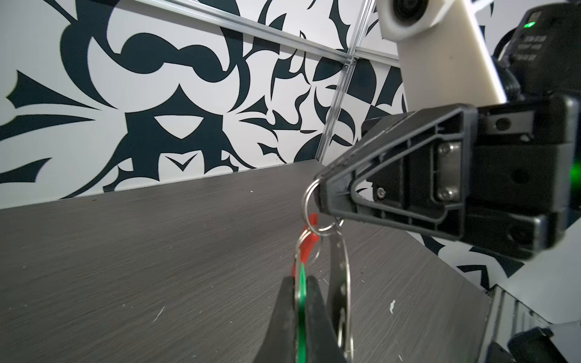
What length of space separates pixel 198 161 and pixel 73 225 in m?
0.301

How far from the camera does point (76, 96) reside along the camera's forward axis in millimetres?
412

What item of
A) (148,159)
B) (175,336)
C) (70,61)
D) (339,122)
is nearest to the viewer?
(175,336)

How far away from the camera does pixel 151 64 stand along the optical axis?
1.507ft

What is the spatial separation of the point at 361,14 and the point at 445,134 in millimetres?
843

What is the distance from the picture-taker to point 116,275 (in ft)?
1.164

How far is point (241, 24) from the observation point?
0.503 m

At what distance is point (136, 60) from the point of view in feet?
1.447

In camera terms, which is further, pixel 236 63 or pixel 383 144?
pixel 236 63

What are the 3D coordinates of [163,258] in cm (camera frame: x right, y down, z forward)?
(-26.5, 15.7, 39.9)

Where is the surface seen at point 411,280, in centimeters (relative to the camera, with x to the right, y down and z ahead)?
(28.7, 25.3, 51.2)

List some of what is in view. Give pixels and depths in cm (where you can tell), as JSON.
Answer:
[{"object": "keyring", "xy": [310, 242]}, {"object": "green key", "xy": [301, 292], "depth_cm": 8.2}]

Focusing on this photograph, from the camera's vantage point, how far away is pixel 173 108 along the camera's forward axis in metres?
0.528

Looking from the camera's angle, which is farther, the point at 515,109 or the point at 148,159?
the point at 148,159

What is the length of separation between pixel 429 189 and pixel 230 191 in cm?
58.5

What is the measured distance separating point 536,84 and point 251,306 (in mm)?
439

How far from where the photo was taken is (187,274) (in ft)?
1.268

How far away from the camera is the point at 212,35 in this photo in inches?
19.81
